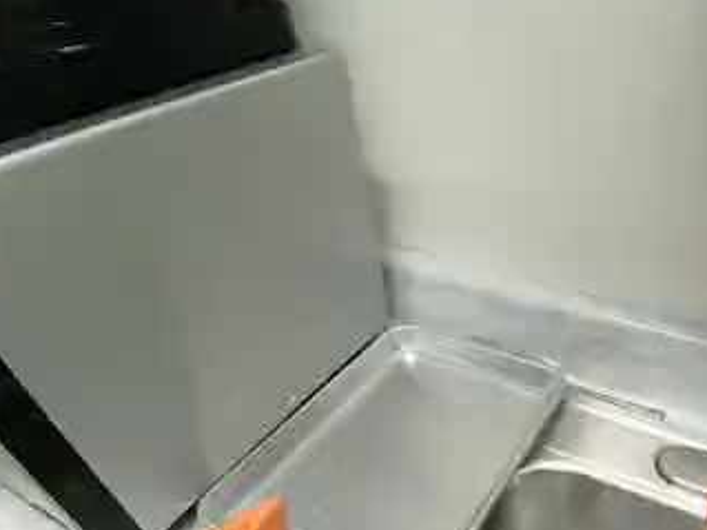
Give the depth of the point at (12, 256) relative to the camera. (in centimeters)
Looks like 35.2 cm.
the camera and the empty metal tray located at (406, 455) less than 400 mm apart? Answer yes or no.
No
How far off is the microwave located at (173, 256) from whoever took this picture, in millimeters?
Around 428 mm.
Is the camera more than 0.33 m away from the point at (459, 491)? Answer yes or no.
Yes
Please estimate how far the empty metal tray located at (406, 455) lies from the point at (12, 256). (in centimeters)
Roughly 33.5 cm.
